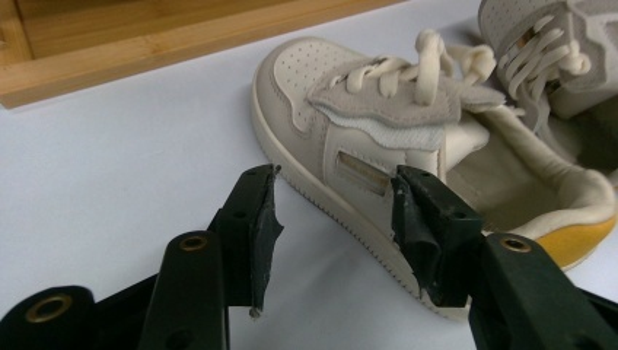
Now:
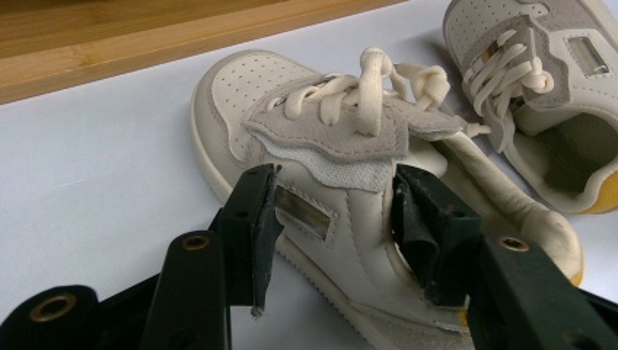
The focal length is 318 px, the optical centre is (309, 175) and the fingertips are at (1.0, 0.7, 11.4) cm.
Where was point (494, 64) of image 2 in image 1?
[530, 50]
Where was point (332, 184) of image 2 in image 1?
[392, 146]
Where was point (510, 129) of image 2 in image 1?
[545, 110]
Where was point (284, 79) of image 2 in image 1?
[339, 62]
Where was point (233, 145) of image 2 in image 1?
[297, 118]
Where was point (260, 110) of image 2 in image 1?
[321, 87]
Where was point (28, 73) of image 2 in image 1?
[109, 60]
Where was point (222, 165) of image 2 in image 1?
[284, 137]
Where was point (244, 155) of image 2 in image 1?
[307, 126]
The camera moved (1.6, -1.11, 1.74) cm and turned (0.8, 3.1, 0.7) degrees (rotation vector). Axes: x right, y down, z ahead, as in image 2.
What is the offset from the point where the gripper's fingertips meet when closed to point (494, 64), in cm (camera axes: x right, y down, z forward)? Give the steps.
Same point in image 1: (530, 50)
Lens distortion: small
Corrected for the turn = (530, 50) rotated by (-0.8, -3.1, -0.7) degrees = (503, 57)
Parallax in x = 503 − 494 = 9 px, too small to triangulate
Estimated depth ≈ 17.7 cm
Right of the camera ≈ 10.5 cm
Down from the camera ≈ -6.2 cm
Offset = (right, down, depth) − fingertips = (10.5, -6.2, 17.7) − (1.0, 0.7, 11.4) = (9.5, -6.9, 6.3) cm
Between the fingers? no
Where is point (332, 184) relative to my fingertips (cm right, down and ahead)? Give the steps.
Same point in image 1: (392, 146)
Lens distortion: small
Corrected for the turn = (392, 146) rotated by (-0.8, -3.1, -0.7) degrees = (373, 150)
Parallax in x = 373 − 332 = 41 px
Pixels from centre = 373 − 309 = 64 px
Depth = (focal length × move right − pixels from centre × move ahead) ÷ parallax = (318 × 1.6 − 64 × 1.74) ÷ 41 = (508.8 − 111.36) ÷ 41 = 397.44 ÷ 41 = 9.7 cm
Right of the camera = (x − centre x) × depth ÷ focal length = (332 − 309) × 9.7 ÷ 318 = 0.7 cm
Down from the camera = (y − centre y) × depth ÷ focal length = (184 − 175) × 9.7 ÷ 318 = 0.3 cm
Offset = (right, down, depth) − fingertips = (0.7, 0.3, 9.7) − (1.0, 0.7, 11.4) = (-0.3, -0.4, -1.7) cm
Between the fingers? yes
